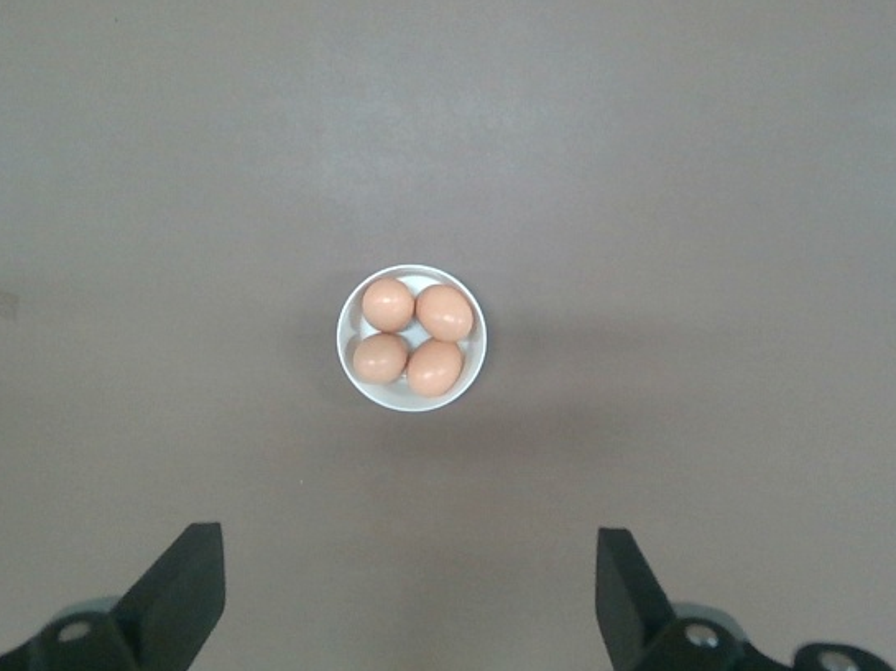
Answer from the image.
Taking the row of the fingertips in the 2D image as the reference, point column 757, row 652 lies below it.
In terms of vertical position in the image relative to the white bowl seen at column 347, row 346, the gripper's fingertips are further down.
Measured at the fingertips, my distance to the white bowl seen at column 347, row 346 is 37.2 centimeters.
